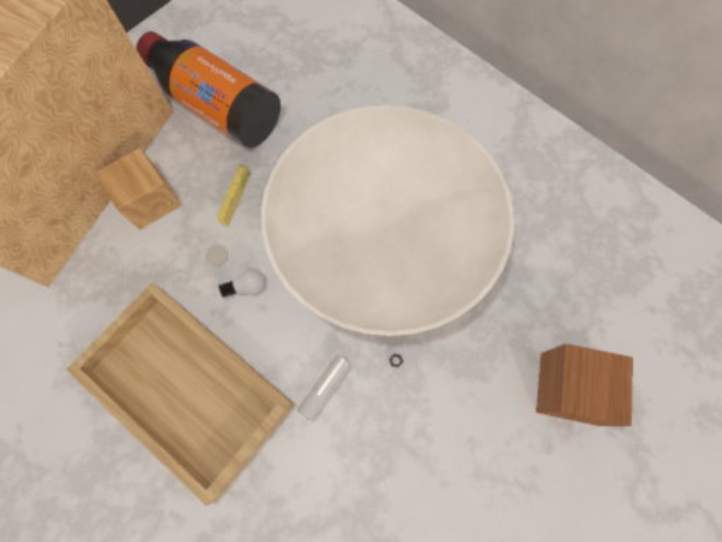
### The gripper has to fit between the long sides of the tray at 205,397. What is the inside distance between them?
around 70 millimeters

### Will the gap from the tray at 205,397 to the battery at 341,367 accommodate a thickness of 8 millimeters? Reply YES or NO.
NO

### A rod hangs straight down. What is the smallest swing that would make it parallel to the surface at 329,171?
around 44 deg

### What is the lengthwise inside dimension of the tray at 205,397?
around 128 millimeters

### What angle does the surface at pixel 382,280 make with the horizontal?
around 4 deg

